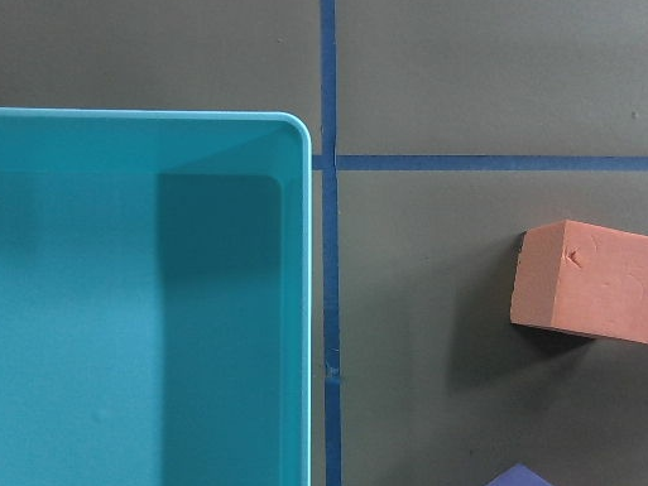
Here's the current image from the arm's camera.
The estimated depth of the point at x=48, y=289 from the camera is 36.2 centimeters.
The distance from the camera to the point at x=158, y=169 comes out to 36.7 centimeters.
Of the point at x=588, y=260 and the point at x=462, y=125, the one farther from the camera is the point at x=462, y=125.
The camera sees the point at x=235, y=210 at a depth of 37.7 centimeters.
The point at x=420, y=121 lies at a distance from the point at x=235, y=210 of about 13.5 centimeters.
